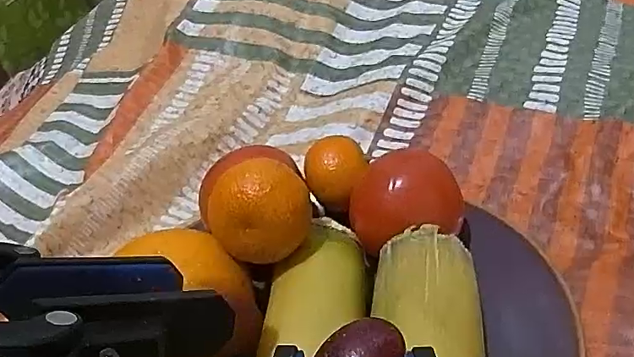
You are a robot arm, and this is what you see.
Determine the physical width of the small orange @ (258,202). 1.4 inches or so.
